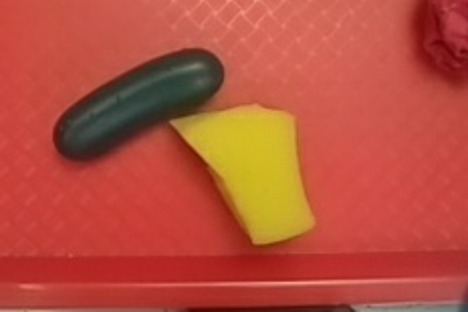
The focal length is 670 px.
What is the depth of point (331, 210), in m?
0.271
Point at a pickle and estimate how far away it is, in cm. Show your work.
Position in the image: (138, 105)
Edges: (56, 142), (221, 62)
Span in the image = sqrt((221 - 56)^2 + (142 - 62)^2) = 183 px
True span: about 7.1 cm
Depth = focal length * true span / span in the image = 670 * 7.1 / 183 = 26.0 cm
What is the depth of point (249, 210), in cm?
24.3
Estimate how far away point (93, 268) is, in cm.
25.7
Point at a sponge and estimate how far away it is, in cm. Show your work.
Position in the image: (253, 170)
Edges: (231, 109), (258, 245)
Span in the image = sqrt((258 - 231)^2 + (245 - 109)^2) = 139 px
True span: about 5.1 cm
Depth = focal length * true span / span in the image = 670 * 5.1 / 139 = 24.6 cm
